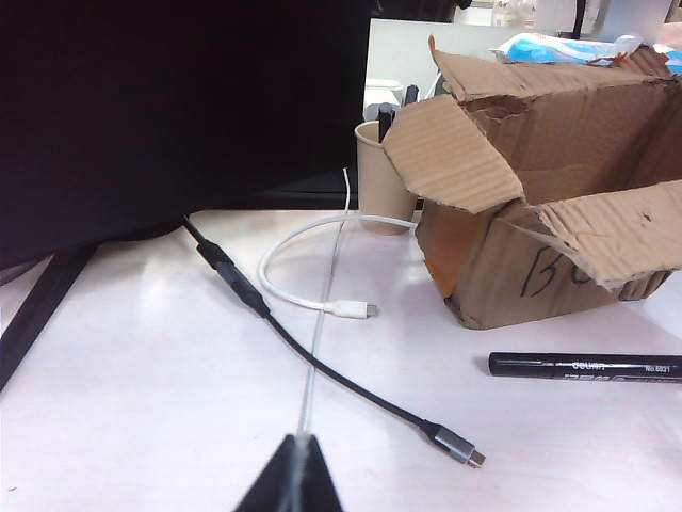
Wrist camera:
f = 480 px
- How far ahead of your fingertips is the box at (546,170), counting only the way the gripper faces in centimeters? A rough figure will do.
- approx. 31 cm
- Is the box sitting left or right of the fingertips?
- right
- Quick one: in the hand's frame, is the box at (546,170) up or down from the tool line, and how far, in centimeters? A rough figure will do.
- down 5 cm
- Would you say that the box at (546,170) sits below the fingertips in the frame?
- no
